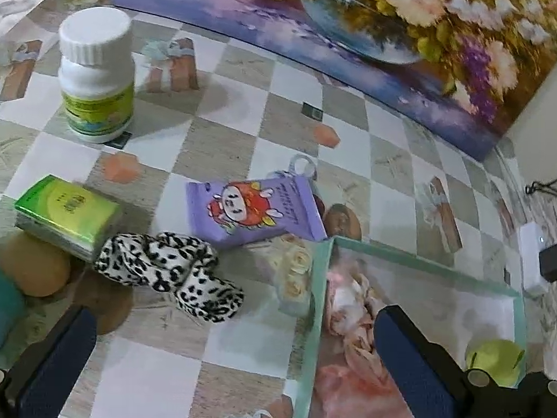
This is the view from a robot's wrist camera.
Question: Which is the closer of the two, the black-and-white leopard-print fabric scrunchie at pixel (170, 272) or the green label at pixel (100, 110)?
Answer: black-and-white leopard-print fabric scrunchie

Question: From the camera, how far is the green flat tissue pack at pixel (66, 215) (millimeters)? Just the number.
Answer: 186

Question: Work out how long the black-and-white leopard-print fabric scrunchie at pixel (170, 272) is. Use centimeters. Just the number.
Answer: 9.2

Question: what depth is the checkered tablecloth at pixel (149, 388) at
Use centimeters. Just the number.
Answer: 18.8

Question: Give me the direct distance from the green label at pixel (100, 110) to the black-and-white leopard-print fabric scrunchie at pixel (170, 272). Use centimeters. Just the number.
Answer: 13.1

